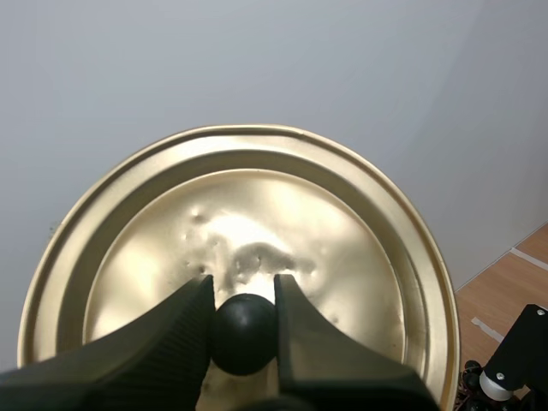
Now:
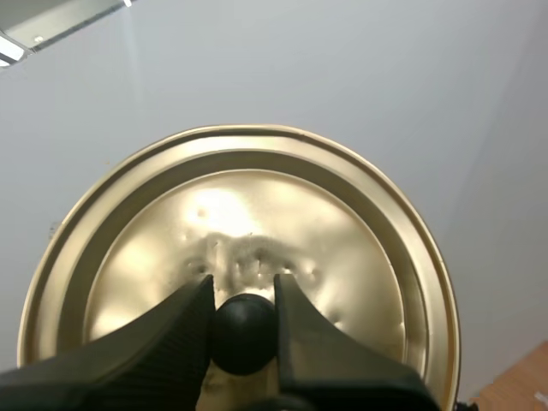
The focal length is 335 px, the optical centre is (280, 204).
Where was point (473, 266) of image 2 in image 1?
[431, 199]
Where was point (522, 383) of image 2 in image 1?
[461, 310]
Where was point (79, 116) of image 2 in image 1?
out of view
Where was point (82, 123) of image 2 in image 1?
out of view
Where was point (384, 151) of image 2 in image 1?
[348, 58]
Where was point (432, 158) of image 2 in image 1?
[401, 73]
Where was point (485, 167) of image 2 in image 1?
[455, 88]
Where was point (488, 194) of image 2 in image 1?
[455, 120]
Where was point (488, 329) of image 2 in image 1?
hidden
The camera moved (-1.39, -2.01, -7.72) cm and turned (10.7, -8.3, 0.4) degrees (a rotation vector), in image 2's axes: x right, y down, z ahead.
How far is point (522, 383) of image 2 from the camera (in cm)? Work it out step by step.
In image 1: (461, 310)
Lens distortion: small
Corrected for the turn = (461, 310) rotated by (-10.7, 8.3, -0.4) degrees = (551, 398)
Parallax in x = 551 - 522 = 29 px
Pixels from centre = 551 - 280 = 271 px
Depth = (focal length * move right - pixels from centre * move ahead) / parallax = (335 * (-1.39) - 271 * (-7.72)) / 29 = (-465.65 - (-2092.12)) / 29 = 1626.47 / 29 = 56.1 cm
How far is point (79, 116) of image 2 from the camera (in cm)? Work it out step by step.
In image 1: out of view, so can't triangulate
Depth by eye: about 37.2 cm
